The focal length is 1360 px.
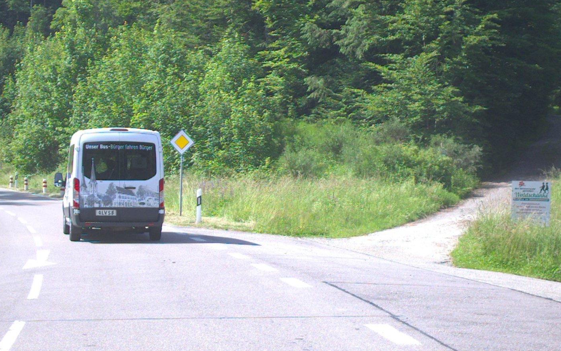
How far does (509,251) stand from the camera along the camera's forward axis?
95.1 ft

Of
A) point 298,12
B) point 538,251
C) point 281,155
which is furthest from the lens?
point 298,12

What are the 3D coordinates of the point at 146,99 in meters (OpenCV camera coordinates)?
(-6.86, -3.87, 69.84)

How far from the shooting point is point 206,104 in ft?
209

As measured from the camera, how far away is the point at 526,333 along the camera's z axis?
13.4 metres

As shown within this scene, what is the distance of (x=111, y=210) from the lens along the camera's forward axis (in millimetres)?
28228

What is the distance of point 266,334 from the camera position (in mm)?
12821

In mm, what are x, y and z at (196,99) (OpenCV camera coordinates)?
(-3758, -3385, 61029)

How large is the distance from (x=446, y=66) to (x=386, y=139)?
11.9 metres

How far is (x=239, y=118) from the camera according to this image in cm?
5535

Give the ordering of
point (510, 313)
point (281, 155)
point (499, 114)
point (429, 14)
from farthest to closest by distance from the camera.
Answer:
point (499, 114) > point (429, 14) > point (281, 155) > point (510, 313)

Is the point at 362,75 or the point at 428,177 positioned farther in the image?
the point at 362,75

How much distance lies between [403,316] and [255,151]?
130 ft

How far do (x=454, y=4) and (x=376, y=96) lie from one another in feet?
17.6

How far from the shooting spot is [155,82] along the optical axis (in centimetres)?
6816

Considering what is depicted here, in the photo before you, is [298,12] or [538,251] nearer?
[538,251]

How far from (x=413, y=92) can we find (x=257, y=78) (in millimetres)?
7451

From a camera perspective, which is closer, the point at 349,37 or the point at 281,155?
the point at 281,155

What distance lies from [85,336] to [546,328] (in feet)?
15.4

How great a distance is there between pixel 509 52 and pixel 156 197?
3877 centimetres

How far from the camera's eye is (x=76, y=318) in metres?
14.3

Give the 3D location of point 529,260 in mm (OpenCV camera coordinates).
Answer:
(5218, 1765, 28609)

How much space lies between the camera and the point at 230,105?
58.0 metres
